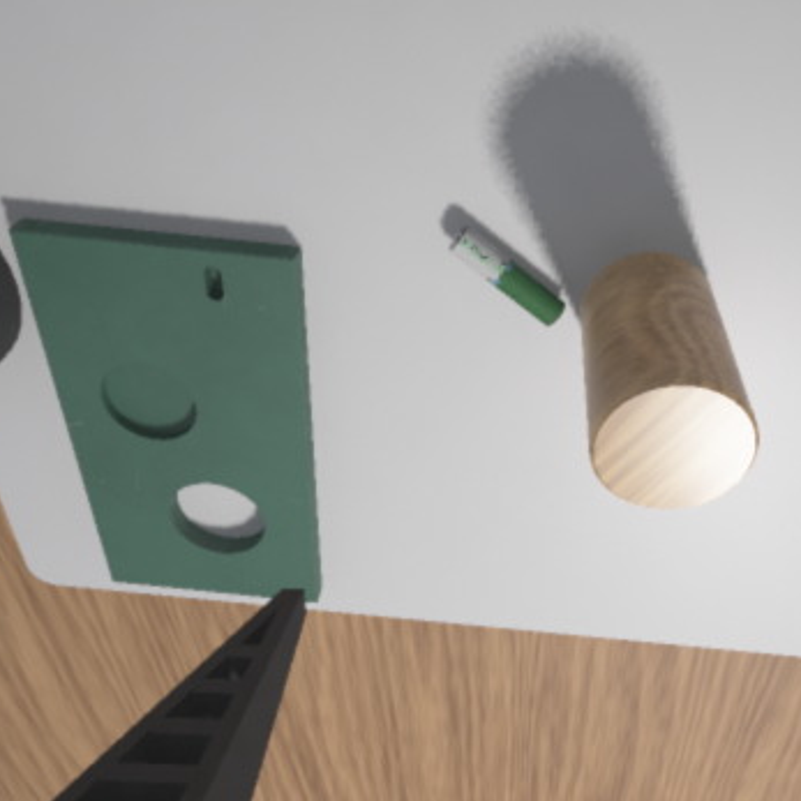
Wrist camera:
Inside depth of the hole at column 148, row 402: 0.5 cm
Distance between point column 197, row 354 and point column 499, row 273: 11.7 cm
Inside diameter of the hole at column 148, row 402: 3.7 cm
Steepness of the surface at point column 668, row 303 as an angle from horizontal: 90 degrees
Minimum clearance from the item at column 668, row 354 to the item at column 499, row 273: 0.6 cm
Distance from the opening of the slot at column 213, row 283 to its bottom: 0.7 cm
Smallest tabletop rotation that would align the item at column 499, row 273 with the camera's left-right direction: 36 degrees
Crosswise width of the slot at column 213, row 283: 0.6 cm
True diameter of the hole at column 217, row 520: 4.2 cm
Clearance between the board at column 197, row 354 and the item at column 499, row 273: 5.2 cm
